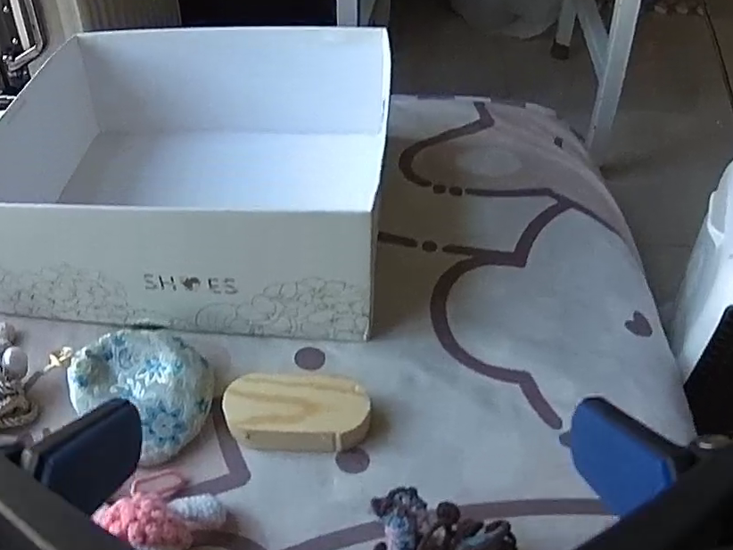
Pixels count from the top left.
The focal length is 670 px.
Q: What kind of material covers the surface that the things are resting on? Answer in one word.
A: Fabric
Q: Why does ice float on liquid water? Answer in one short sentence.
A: Ice floats because it is less dense than liquid water.
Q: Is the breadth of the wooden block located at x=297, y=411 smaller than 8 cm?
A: Yes.
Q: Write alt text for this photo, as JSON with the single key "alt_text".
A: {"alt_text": "An open white shoe box on a patterned cloth, with a pale wooden piece, a blue-and-white floral pouch and other small items in front of it, seen between two gripper fingers."}
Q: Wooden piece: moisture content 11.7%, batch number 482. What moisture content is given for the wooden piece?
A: 11.7%
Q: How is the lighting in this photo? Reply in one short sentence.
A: The lighting is soft and rather dim, with shadows in the background.
